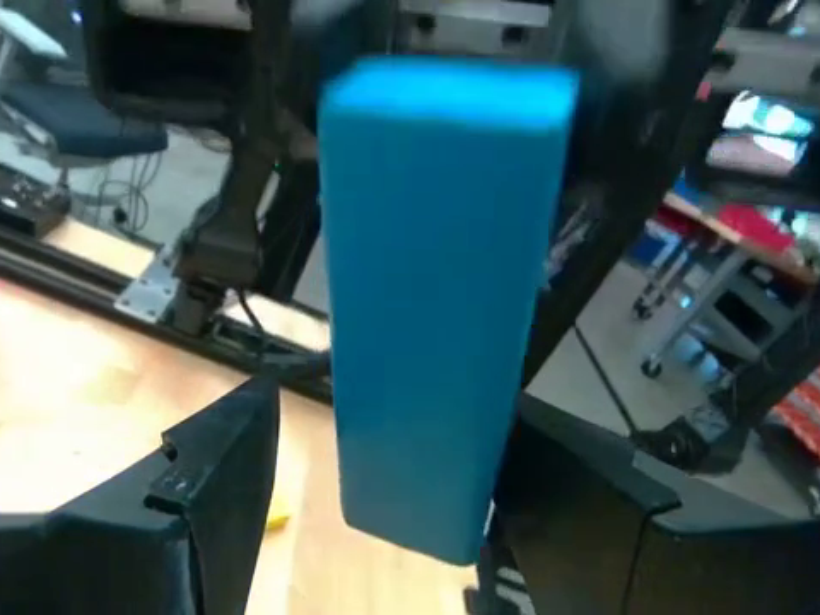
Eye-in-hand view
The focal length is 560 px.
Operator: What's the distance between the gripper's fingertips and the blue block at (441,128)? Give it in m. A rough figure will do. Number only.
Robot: 0.07
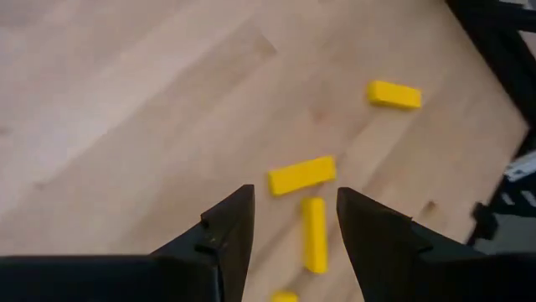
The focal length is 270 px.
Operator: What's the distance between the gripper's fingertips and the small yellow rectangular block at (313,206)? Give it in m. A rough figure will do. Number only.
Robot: 0.18
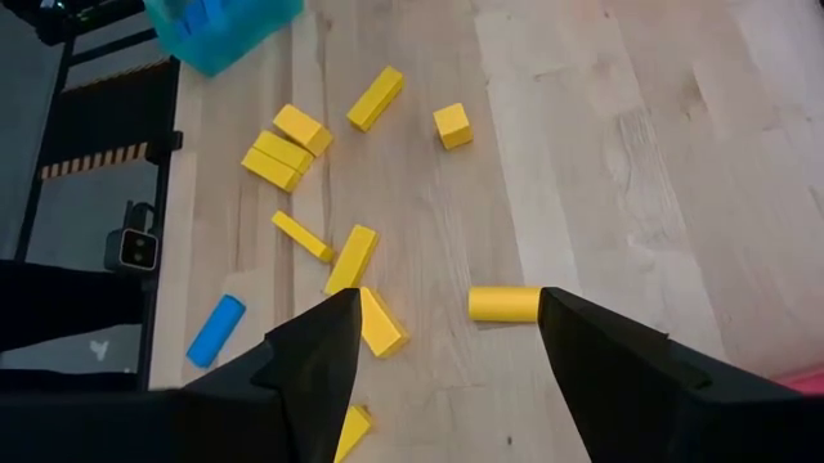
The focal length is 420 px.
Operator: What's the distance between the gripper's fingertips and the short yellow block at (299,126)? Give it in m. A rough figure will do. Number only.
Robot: 0.41
